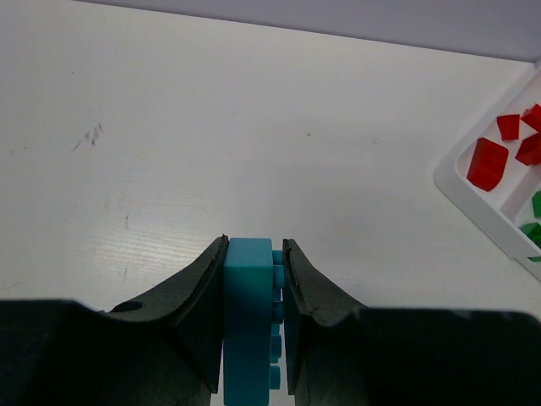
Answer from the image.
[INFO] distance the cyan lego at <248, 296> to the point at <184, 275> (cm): 3
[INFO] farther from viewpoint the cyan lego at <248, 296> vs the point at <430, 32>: point at <430, 32>
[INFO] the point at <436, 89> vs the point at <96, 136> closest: point at <96, 136>
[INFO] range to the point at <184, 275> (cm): 10
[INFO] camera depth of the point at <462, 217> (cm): 39
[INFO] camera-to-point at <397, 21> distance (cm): 41
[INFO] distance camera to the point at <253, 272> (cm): 12
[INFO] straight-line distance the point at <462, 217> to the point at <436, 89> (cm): 17
